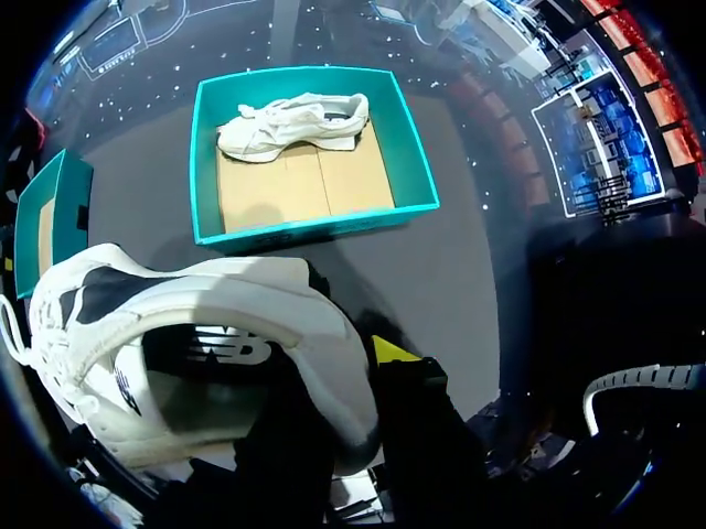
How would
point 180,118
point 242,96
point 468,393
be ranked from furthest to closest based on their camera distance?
point 468,393
point 180,118
point 242,96

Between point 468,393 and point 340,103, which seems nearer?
point 340,103

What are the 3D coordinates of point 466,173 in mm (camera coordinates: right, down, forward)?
(309, -227, 573)

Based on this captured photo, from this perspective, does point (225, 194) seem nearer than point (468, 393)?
Yes

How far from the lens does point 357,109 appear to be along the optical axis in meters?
0.355

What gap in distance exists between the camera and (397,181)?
1.486 ft

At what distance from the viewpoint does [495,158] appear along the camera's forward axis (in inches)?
24.91

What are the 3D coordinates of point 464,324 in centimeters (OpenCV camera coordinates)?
(28.0, 17.8, 53.1)

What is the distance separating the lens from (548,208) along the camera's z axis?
0.735m

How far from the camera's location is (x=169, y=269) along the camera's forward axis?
34.8cm

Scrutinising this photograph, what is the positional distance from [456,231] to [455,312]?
0.651 ft

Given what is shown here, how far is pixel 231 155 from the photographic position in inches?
15.39

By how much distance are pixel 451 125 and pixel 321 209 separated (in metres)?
0.487

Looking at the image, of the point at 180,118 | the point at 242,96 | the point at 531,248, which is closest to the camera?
the point at 242,96

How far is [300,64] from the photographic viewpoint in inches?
17.97

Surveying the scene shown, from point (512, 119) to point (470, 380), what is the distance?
1032mm

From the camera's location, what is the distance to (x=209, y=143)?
328mm

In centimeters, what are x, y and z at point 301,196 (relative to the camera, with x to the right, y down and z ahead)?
(-10.3, -11.1, 43.1)

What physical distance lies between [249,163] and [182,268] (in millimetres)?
243

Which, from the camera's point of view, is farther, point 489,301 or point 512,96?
point 512,96

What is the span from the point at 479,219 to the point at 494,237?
7.9cm

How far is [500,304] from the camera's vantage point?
0.579 meters

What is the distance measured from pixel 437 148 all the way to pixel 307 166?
13.83 inches
